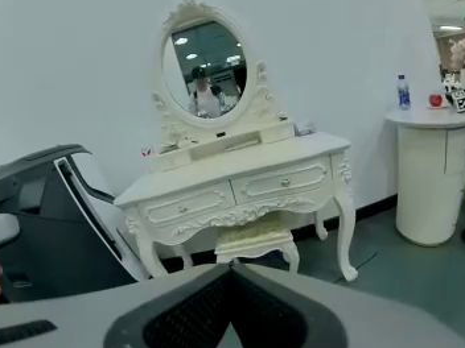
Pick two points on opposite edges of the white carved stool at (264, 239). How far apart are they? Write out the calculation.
Physical span ≈ 34.6 cm
Endpoints: (218, 234), (293, 243)
Span in the image = √((293 - 218)² + (243 - 234)²) = 76 px
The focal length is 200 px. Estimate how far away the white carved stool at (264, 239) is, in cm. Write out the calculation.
Depth = focal length · physical span / span in the image = 200 · 34.6 / 76 = 91.1 cm
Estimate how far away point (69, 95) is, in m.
0.94
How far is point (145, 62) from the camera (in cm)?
93.2
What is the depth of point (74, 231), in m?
0.66
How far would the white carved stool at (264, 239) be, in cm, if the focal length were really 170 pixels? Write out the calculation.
Depth = focal length · physical span / span in the image = 170 · 34.6 / 76 = 77.4 cm
